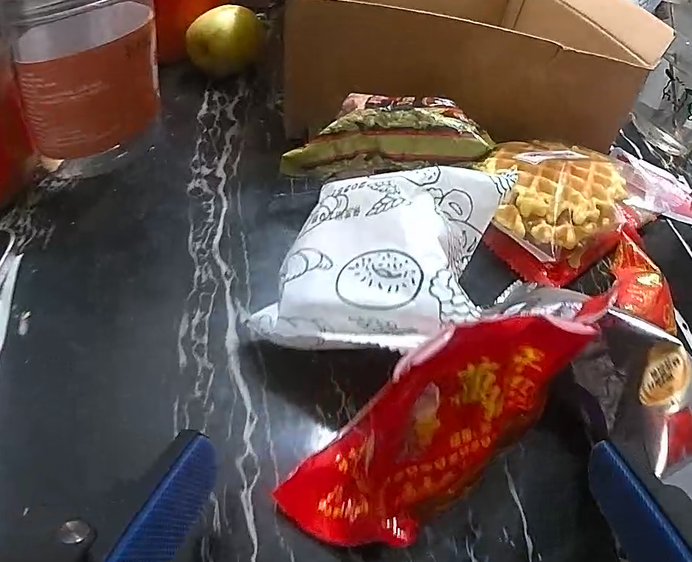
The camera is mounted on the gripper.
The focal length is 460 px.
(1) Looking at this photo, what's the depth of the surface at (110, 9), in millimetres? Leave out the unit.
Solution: 163
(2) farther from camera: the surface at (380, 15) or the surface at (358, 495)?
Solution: surface at (380, 15)
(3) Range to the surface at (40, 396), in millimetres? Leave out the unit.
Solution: 141
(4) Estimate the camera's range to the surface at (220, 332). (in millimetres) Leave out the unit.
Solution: 170
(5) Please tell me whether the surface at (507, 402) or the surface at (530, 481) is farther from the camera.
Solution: surface at (530, 481)
